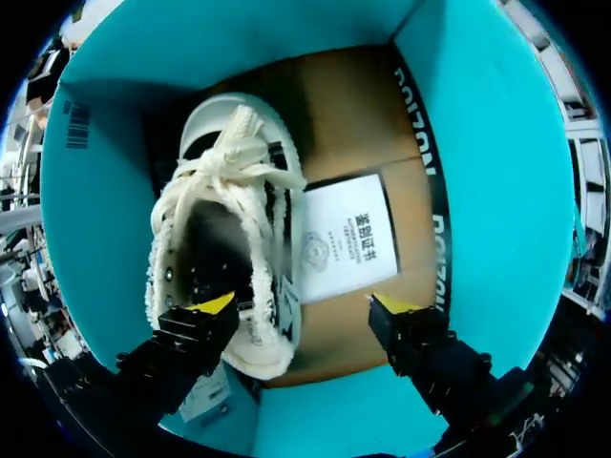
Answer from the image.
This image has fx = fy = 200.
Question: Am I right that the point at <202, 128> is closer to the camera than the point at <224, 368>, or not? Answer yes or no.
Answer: yes

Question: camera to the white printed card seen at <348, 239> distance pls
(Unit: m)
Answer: roughly 0.189 m

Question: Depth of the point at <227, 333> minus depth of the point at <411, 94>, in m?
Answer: roughly -0.059 m

